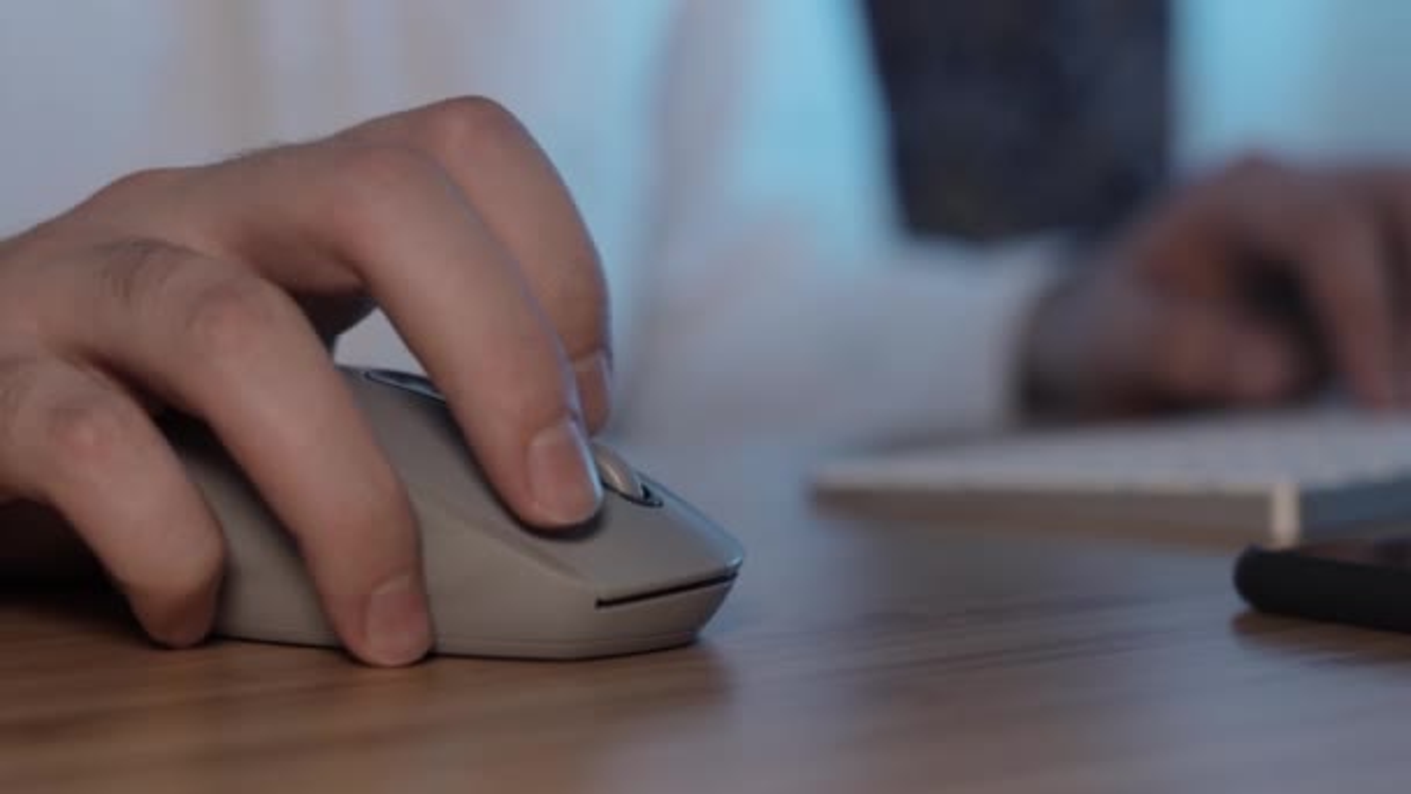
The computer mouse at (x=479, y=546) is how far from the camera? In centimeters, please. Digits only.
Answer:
49.2
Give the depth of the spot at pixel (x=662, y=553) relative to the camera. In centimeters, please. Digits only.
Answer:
49.9
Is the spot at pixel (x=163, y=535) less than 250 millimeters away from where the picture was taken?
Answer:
No
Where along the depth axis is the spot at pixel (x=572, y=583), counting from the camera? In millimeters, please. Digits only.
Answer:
487
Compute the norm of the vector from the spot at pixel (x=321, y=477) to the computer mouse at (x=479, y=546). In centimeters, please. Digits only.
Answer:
3.0
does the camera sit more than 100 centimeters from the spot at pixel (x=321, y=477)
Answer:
No
